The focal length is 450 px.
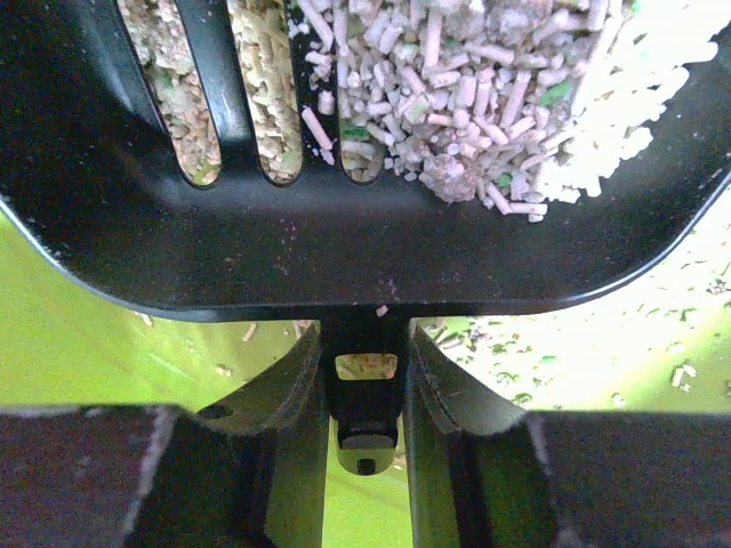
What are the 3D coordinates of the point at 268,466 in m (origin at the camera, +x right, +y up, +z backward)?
(-0.013, -0.024, -0.055)

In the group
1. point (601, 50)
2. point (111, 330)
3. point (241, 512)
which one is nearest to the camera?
point (241, 512)

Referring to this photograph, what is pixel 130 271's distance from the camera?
0.401ft

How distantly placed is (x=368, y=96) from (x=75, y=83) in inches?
3.09

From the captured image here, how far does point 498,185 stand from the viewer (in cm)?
13.3

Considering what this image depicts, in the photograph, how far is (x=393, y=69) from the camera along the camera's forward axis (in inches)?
4.46

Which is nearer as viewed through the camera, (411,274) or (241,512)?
(241,512)

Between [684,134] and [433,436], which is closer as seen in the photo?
[433,436]

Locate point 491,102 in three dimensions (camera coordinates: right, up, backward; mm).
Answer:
(32, 46, -116)

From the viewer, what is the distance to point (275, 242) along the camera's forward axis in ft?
0.435

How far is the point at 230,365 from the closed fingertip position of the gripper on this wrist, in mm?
76

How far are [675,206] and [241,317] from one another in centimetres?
11.7

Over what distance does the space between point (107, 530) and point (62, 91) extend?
0.125 m

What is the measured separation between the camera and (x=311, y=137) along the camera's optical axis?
129 millimetres

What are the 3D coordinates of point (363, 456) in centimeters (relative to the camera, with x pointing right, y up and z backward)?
(-0.2, -5.6, -13.8)

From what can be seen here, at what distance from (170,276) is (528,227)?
104 mm

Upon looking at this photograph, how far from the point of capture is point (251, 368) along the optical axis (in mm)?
193

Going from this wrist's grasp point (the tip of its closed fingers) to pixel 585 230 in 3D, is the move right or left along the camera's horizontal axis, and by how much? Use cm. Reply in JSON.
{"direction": "right", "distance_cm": 6.2}

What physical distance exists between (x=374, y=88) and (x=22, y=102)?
8.6 cm

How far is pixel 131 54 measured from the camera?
11.9 centimetres

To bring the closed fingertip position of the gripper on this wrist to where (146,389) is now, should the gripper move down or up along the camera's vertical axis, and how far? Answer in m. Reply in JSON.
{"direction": "down", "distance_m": 0.032}

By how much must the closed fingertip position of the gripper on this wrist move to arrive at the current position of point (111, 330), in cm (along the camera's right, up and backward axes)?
(-11.0, -0.6, -4.1)

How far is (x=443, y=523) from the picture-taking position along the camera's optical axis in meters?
0.070

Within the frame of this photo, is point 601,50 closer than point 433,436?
No

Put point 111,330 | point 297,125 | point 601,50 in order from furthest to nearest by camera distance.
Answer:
point 111,330 → point 297,125 → point 601,50

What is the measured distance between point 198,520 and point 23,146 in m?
0.110

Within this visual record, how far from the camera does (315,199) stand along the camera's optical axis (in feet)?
0.450
